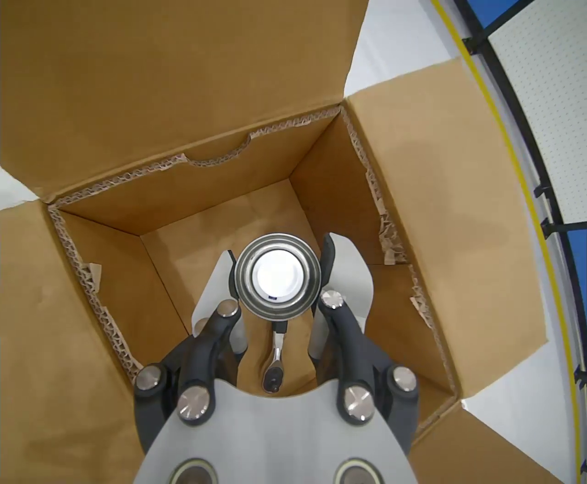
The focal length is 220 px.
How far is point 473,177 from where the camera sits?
193mm

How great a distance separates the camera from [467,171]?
192mm

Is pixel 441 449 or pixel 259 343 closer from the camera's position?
pixel 441 449

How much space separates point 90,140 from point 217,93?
7.5 centimetres

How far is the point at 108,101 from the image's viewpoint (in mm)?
104

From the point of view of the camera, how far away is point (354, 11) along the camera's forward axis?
11.9 centimetres

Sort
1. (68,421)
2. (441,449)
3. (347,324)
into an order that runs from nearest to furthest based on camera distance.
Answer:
(347,324), (68,421), (441,449)

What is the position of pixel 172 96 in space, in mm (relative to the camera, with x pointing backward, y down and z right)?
(-117, -82, -64)

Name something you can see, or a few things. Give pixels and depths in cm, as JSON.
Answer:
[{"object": "ratchet wrench", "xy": [275, 362], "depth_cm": 29.4}, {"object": "metal can", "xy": [278, 279], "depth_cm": 10.6}]

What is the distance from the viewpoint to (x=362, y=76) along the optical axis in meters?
1.166

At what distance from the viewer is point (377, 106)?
18.4 cm

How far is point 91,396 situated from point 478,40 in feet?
8.298

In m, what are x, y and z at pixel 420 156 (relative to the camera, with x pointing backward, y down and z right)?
(-0.188, -0.076, 0.117)

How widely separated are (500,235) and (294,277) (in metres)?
0.217

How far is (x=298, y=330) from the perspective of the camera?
0.323 m

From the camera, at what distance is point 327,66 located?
14.4 cm

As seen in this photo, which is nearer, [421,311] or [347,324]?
[347,324]

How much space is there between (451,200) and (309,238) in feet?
0.605
